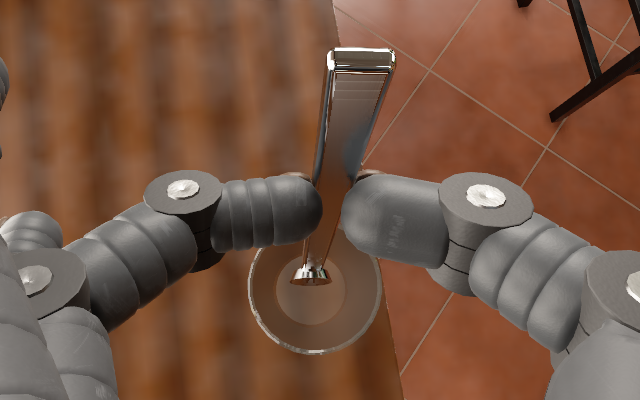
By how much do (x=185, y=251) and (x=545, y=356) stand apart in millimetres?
1505

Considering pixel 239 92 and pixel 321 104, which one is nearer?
pixel 321 104

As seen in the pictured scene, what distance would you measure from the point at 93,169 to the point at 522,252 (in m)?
0.395

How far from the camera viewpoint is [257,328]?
40.9 centimetres

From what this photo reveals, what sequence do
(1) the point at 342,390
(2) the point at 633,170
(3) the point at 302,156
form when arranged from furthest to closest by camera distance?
1. (2) the point at 633,170
2. (3) the point at 302,156
3. (1) the point at 342,390

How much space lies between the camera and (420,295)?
1430mm

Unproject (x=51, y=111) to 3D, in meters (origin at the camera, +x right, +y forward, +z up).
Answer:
(-0.219, 0.434, 0.072)

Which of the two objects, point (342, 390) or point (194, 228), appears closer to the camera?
point (194, 228)

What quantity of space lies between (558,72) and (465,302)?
2.397 ft

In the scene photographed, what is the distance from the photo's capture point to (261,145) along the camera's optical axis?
43.5cm

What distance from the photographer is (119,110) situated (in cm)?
43.6

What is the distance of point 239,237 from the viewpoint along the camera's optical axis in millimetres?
111

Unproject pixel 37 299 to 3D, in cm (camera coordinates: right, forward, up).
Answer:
(-4.5, 8.4, -1.6)

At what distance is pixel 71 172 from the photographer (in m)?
0.425

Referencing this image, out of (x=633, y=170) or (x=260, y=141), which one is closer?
(x=260, y=141)

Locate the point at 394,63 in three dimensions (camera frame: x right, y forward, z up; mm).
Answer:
(10, 74, 19)

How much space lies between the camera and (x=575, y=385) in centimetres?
7.7

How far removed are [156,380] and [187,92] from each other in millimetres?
228

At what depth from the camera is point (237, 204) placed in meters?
0.110

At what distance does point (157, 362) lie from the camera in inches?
15.81

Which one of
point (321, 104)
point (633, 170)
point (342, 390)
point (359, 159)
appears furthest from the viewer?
point (633, 170)

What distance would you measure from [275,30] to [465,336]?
116.5 cm

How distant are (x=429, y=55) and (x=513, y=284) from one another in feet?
5.087
